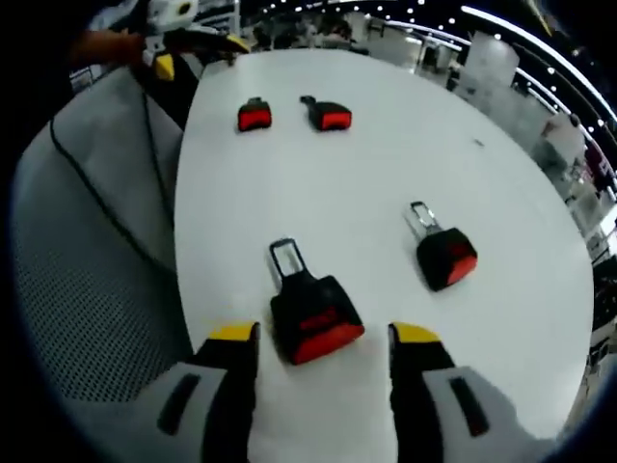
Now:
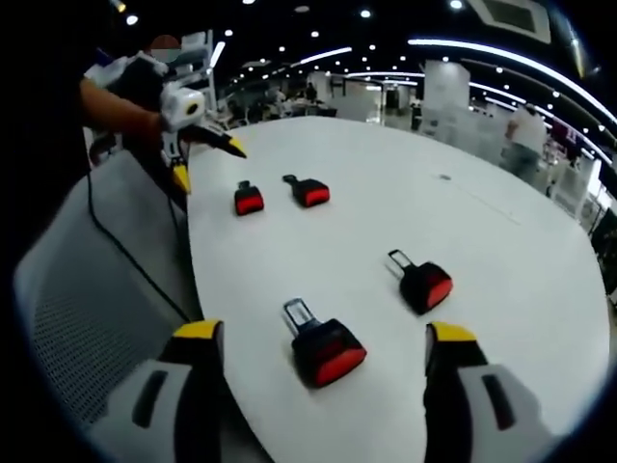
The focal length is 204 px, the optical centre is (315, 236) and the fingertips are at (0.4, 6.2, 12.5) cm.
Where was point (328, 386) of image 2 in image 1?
[309, 364]
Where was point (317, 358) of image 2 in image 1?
[301, 328]
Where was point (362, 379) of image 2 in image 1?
[352, 361]
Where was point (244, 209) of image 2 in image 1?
[247, 125]
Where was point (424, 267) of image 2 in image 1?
[449, 233]
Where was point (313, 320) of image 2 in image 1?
[305, 272]
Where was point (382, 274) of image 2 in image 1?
[399, 228]
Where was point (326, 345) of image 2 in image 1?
[314, 313]
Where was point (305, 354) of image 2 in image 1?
[286, 320]
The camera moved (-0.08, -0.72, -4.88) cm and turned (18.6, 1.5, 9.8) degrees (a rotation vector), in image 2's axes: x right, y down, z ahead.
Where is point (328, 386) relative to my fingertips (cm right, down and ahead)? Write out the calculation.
Match in image 1: (309, 364)
Lens distortion: too large to triangulate
Depth by eye ≈ 13.4 cm
Right of the camera ≈ 1.1 cm
Down from the camera ≈ 12.4 cm
From the fingertips = (right, down, depth) − fingertips = (1.1, 12.4, 13.4) − (0.4, 6.2, 12.5) = (0.7, 6.2, 0.9) cm
Between the fingers? no
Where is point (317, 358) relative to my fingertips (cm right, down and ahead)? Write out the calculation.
Match in image 1: (301, 328)
Lens distortion: too large to triangulate
Depth by eye ≈ 13.2 cm
Right of the camera ≈ 0.2 cm
Down from the camera ≈ 9.1 cm
From the fingertips = (right, down, depth) − fingertips = (0.2, 9.1, 13.2) − (0.4, 6.2, 12.5) = (-0.2, 2.9, 0.7) cm
Between the fingers? no
